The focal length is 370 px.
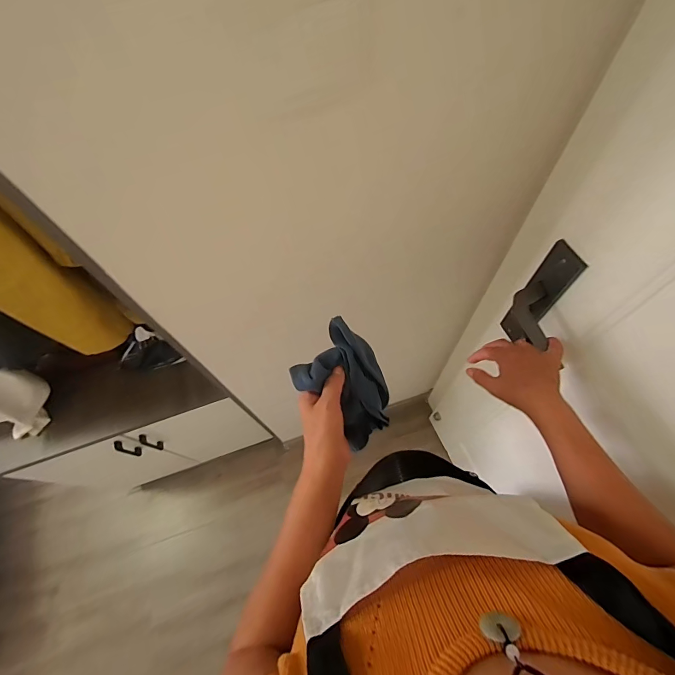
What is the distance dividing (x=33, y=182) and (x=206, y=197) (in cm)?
25.2

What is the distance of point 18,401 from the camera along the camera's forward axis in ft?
2.504

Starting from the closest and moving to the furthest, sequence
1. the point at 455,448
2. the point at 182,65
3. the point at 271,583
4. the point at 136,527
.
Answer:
1. the point at 271,583
2. the point at 182,65
3. the point at 455,448
4. the point at 136,527

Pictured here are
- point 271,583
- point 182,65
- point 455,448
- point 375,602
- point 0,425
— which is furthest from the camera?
point 455,448

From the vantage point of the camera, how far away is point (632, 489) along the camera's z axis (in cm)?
40.1

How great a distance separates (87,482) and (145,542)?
0.314 metres

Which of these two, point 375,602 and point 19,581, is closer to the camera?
point 375,602

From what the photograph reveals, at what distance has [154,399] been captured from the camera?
91.5 centimetres

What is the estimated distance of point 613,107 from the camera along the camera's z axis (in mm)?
386

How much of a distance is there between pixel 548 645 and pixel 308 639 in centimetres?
14.0

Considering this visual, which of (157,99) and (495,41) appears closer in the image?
(495,41)

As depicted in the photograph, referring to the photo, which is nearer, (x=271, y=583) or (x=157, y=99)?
(x=271, y=583)

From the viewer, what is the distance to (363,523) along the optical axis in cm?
34.3

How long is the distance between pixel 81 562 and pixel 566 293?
170.1 cm

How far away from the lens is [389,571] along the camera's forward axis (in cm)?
25.5

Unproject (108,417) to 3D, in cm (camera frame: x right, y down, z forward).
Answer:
(-56.4, 19.6, 89.6)

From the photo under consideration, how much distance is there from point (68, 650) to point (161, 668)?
0.309m

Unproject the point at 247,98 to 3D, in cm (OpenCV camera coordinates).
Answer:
(-15.7, -41.4, 62.5)

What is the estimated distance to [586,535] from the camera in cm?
30.3

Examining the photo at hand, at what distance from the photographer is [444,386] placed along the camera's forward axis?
1.266 metres

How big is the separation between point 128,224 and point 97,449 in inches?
43.38

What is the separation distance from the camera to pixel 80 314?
1.843ft

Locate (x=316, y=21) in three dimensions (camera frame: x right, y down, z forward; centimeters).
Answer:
(-3.5, -50.9, 58.0)
